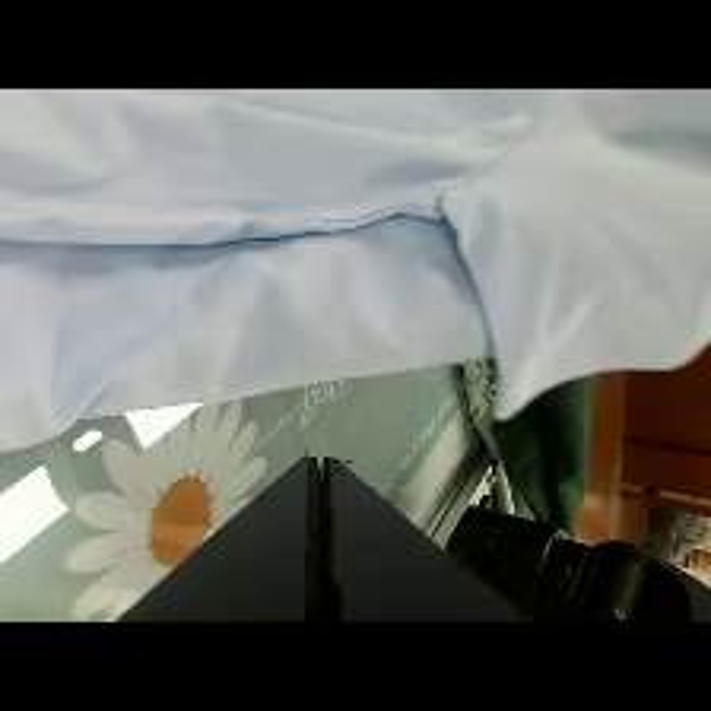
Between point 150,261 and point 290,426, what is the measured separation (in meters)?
0.127

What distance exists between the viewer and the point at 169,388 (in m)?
0.294

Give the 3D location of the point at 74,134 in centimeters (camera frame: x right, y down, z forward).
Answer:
(-8.5, -7.7, 25.1)

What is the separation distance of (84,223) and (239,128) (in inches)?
3.54

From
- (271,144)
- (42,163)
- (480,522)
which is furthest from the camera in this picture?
(480,522)

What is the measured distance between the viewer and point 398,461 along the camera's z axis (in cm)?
49.4

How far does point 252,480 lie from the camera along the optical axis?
14.10 inches

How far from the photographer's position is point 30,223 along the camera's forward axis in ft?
0.782

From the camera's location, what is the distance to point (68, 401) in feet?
0.849

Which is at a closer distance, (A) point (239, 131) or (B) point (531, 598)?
(A) point (239, 131)

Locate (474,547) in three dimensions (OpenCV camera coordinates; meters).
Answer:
(0.105, 0.132, 0.558)

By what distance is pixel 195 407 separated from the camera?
0.318 metres

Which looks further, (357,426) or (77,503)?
(357,426)

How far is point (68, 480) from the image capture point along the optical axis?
0.265 metres

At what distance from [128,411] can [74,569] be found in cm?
5.9

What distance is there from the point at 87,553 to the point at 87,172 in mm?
135

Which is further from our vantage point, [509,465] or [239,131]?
[509,465]

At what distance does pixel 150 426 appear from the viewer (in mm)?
296

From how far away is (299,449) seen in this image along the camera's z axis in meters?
0.391

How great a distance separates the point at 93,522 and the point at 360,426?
0.199 metres

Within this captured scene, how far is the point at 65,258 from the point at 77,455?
6.8cm

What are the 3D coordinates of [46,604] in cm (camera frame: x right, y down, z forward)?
(-9.7, 8.1, 26.0)

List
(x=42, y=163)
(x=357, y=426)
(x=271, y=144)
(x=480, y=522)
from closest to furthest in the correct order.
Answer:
(x=42, y=163), (x=271, y=144), (x=357, y=426), (x=480, y=522)
